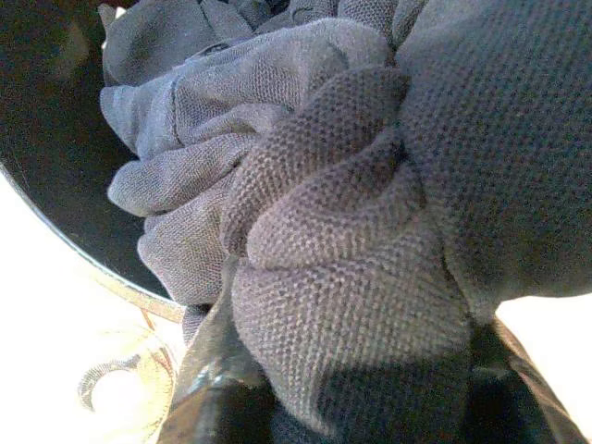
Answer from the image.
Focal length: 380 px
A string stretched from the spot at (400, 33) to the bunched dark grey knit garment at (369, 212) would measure 5 cm.
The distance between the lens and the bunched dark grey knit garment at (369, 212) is 5 cm.
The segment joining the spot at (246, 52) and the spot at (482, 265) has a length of 8 cm.
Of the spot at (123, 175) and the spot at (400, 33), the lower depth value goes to the spot at (400, 33).
